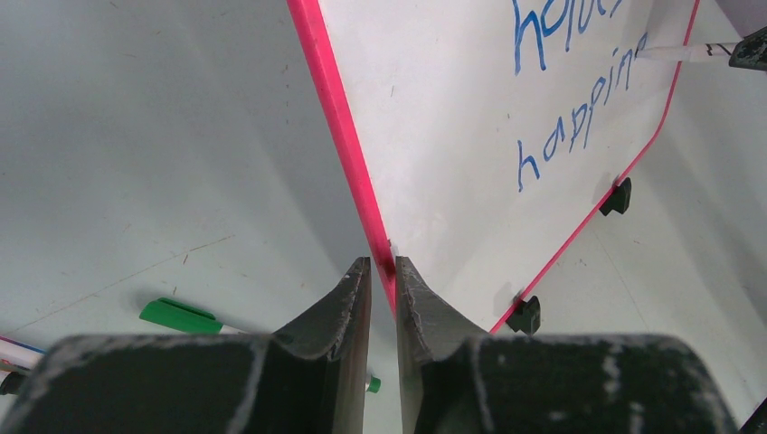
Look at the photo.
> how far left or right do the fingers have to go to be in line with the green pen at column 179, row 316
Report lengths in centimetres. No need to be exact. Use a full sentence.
The left/right displacement of the green pen at column 179, row 316 relative to the tool tip is 13 centimetres left.
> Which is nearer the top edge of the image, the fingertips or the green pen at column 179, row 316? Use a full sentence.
The fingertips are closer to the top edge than the green pen at column 179, row 316.
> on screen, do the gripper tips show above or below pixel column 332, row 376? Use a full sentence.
In the picture, the gripper tips are above pixel column 332, row 376.
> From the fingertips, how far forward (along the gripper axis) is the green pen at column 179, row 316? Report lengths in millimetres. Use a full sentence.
The remaining forward travel before the fingers are even with the green pen at column 179, row 316 is 26 millimetres.
